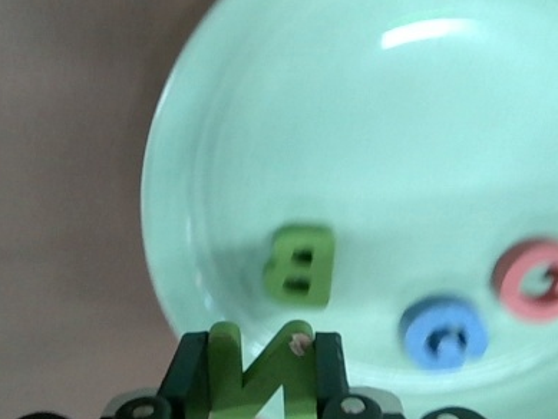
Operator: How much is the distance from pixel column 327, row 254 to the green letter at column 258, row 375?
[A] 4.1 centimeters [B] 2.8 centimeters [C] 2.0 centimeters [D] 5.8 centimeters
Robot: D
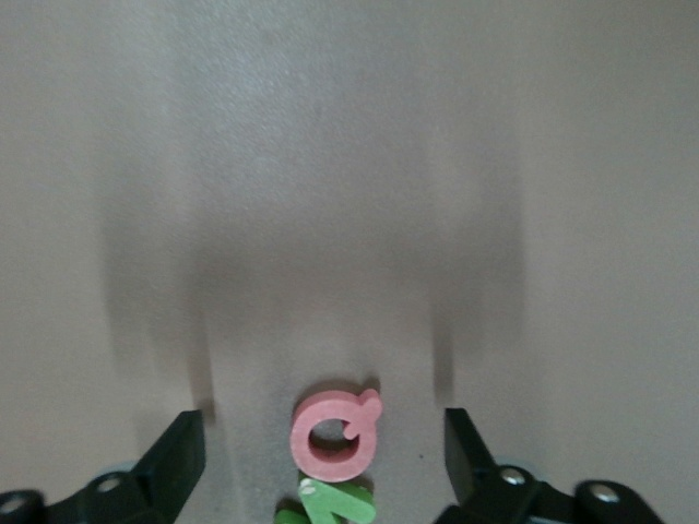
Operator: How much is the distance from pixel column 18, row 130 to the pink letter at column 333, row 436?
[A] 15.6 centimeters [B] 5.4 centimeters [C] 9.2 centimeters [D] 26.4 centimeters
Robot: A
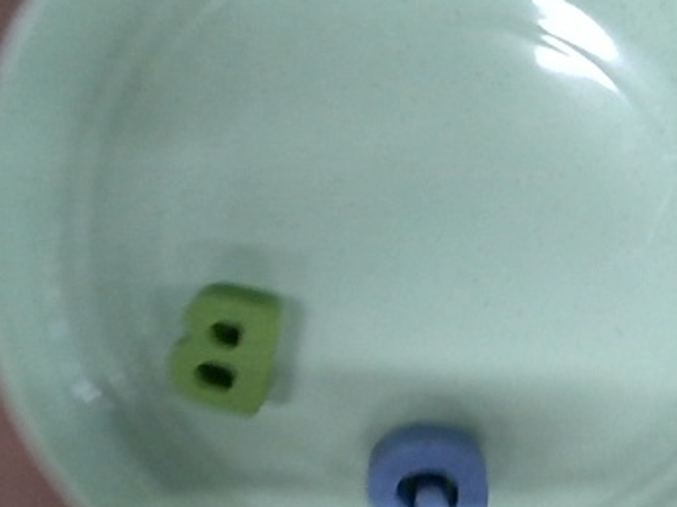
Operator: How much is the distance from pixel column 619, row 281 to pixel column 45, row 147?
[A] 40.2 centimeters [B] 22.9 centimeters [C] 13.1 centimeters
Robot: C
